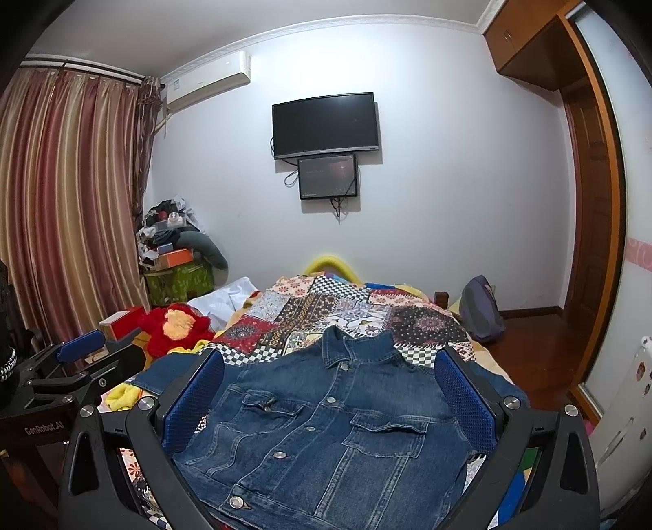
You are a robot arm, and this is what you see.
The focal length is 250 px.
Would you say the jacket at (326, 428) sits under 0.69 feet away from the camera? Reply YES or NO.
NO
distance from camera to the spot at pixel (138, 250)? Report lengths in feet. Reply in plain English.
The estimated depth of the spot at pixel (138, 250) from the camera is 5.2 feet.
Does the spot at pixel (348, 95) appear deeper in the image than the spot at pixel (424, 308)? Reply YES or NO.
YES
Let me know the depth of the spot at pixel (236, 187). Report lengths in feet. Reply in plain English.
Measured from the camera, the spot at pixel (236, 187) is 5.9 feet away.
